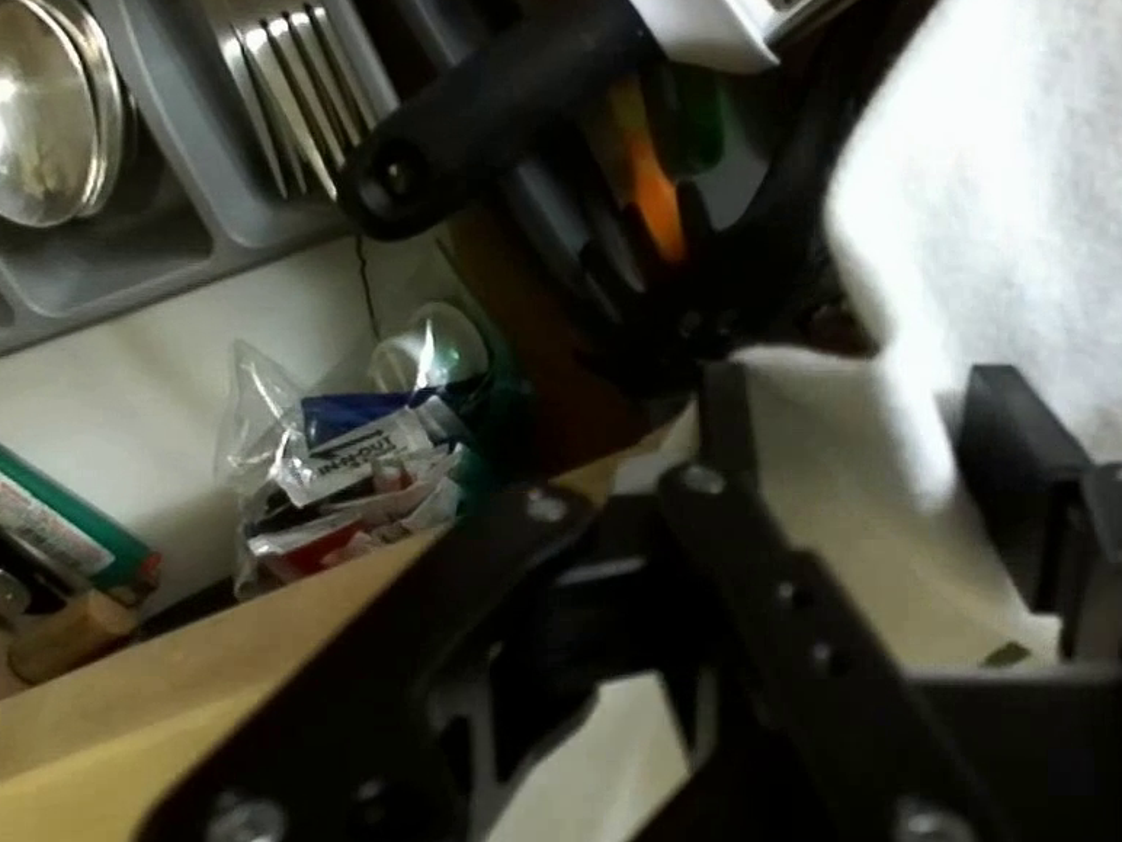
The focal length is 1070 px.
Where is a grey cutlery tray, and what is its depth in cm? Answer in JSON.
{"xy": [196, 221], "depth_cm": 31.7}
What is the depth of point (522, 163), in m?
0.294
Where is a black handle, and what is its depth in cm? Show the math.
Location: (455, 138)
Opposite edges: (351, 218), (629, 2)
Size in the image = √((629 − 351)² + (218 − 2)²) = 352 px
True size ≈ 9.0 cm
Distance = focal length × true size / size in the image = 1070 × 9.0 / 352 = 27.4 cm
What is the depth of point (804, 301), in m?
0.300
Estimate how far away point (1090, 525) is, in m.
0.120
